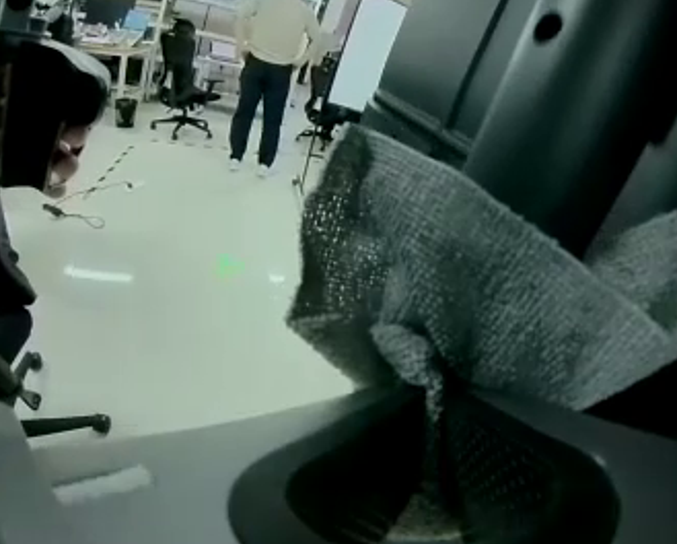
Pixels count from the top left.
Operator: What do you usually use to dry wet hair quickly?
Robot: A hair dryer
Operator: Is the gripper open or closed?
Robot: It looks closed, pinching the fabric.
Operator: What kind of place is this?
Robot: It looks like an office or lab with a shiny, pale floor.
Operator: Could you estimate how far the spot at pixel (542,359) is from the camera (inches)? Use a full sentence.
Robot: Relative to the camera, the spot at pixel (542,359) sits at a depth of 3.6 in.
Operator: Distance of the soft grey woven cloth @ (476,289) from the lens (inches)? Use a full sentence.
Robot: The soft grey woven cloth @ (476,289) sits 3.9 in from the camera.
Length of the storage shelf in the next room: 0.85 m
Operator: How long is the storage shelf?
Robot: 0.85 m
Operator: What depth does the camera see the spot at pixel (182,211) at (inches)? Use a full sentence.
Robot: The z-distance from the camera to the spot at pixel (182,211) is 81.6 in.
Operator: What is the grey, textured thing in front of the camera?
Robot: It is a piece of grey woven fabric.
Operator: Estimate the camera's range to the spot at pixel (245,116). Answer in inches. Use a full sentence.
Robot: The spot at pixel (245,116) appears at a camera distance of 97.7 in.
